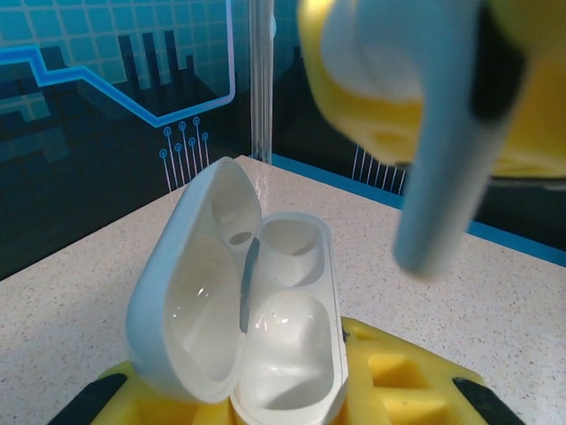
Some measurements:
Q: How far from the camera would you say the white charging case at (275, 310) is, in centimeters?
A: 7.3 centimeters
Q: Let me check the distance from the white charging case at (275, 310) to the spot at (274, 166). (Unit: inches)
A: 29.7 inches
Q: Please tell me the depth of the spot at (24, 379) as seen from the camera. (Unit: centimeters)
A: 37.7 centimeters
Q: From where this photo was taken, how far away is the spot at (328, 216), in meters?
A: 0.654 meters
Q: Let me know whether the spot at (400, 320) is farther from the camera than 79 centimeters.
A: no
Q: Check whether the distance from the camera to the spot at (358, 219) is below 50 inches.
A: yes
